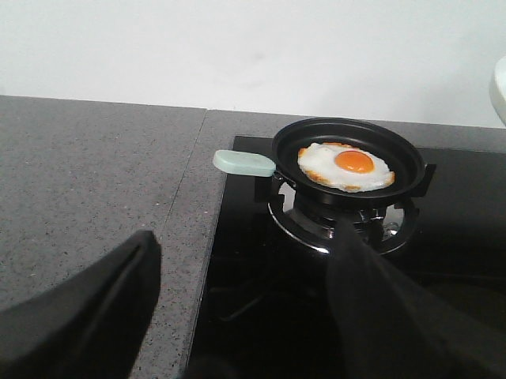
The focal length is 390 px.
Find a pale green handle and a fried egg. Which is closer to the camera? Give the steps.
Pale green handle: pixel (232, 162), depth ≈ 34.7 cm
Fried egg: pixel (334, 165), depth ≈ 42.9 cm
Comparison: 34.7 < 42.9
Answer: pale green handle
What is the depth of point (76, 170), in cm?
53.9
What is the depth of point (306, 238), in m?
0.426
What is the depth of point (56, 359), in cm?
6.6
